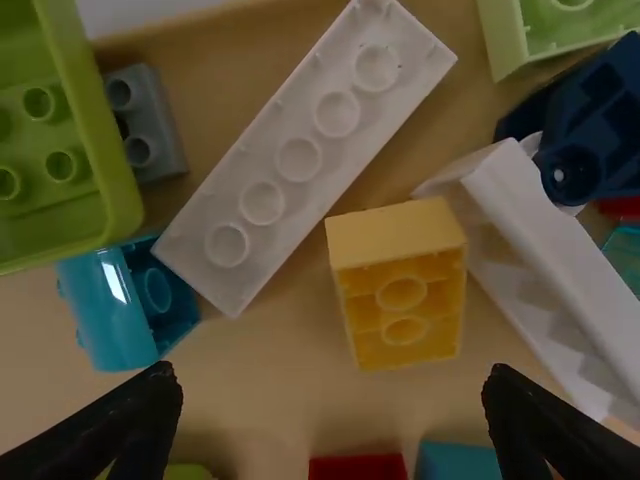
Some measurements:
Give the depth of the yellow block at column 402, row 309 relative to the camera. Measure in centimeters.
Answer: 10.3 centimeters.
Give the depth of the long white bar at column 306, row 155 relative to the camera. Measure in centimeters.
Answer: 11.0 centimeters.
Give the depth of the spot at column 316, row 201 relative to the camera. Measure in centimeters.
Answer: 11.1 centimeters.
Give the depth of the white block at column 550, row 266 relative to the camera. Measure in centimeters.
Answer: 8.3 centimeters.
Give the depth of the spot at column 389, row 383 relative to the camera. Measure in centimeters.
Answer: 13.0 centimeters.
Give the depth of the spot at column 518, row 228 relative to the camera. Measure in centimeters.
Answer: 8.3 centimeters.
